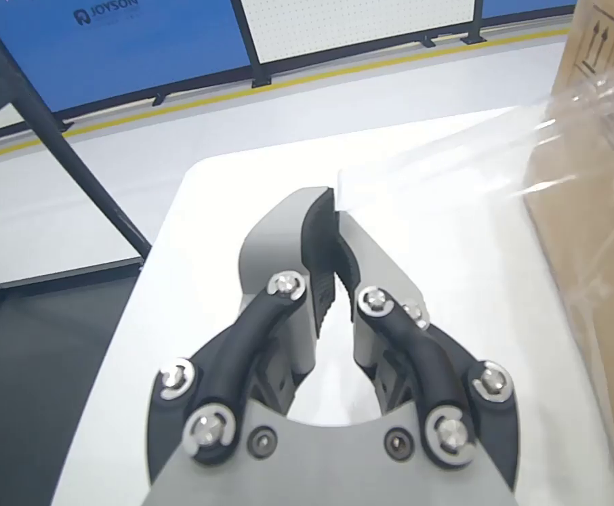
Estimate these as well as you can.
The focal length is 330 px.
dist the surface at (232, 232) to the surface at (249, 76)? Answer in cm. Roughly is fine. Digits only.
212
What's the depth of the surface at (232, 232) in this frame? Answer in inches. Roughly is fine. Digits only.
12
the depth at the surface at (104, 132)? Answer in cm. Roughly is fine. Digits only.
205
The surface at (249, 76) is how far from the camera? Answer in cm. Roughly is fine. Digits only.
206
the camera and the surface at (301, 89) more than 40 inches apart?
yes
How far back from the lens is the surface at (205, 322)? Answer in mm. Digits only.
259
